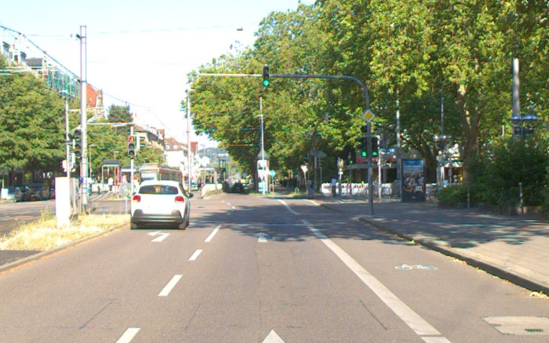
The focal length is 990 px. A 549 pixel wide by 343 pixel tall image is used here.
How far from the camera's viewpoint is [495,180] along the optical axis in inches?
1439

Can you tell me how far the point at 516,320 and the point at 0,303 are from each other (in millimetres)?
6639

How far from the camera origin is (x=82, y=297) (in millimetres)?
14067

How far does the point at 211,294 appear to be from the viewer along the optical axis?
14.3 meters

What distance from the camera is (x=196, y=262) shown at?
65.7ft

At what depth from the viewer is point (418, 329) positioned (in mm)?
10909

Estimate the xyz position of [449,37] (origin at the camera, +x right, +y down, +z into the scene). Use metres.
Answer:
(11.24, -8.16, 63.31)

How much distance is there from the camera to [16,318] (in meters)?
11.8

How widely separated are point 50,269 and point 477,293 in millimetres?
8177

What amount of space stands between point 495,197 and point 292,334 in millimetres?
27086

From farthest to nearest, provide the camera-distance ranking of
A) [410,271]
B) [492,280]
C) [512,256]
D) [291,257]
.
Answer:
[291,257]
[512,256]
[410,271]
[492,280]

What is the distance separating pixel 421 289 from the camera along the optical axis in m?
15.3

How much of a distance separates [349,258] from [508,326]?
9968 mm

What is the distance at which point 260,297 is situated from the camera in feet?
46.3

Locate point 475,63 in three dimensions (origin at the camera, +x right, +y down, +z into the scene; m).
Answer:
(11.87, -6.09, 58.28)

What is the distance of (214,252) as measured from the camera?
75.9ft

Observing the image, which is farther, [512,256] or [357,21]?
[357,21]

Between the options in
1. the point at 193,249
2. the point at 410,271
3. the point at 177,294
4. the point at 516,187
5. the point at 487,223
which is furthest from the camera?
the point at 516,187

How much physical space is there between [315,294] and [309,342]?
4397 millimetres

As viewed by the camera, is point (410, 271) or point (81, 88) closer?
point (410, 271)

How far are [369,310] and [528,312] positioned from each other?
6.66 feet

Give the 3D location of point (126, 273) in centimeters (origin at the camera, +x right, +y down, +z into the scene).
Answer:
(-264, 173, 1794)

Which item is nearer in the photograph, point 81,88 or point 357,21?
point 81,88
